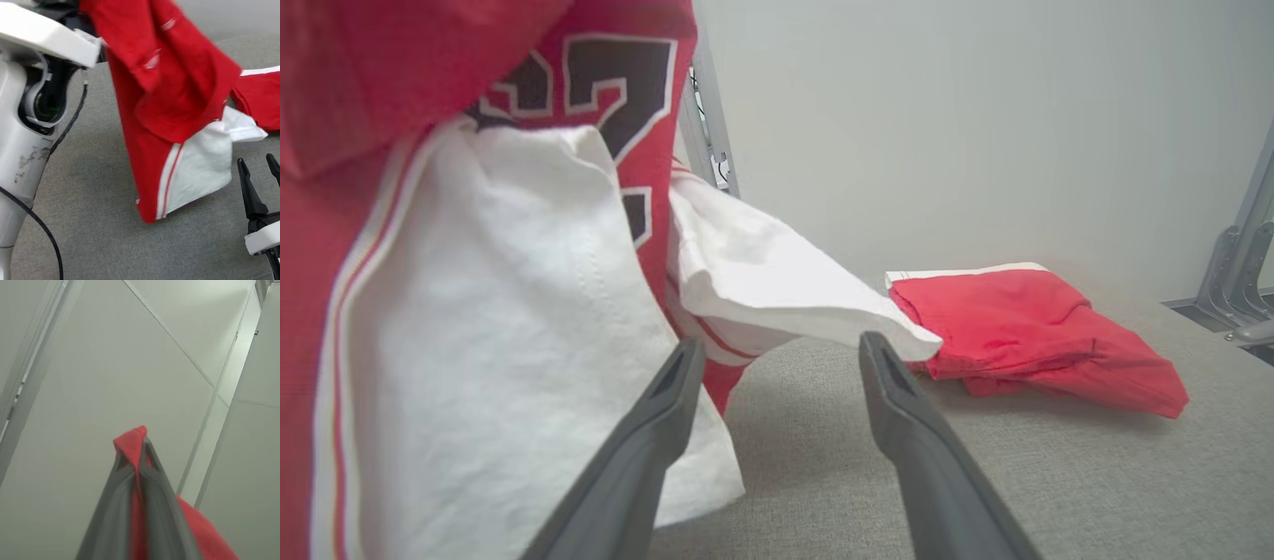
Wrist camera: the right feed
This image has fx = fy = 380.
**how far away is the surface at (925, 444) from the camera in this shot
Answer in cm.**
7.0 cm.

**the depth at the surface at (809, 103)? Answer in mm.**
610 mm.

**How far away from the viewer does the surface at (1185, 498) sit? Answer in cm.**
17.4 cm.

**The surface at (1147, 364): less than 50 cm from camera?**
Yes.

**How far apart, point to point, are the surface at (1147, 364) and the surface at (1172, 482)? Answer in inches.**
2.5 in.

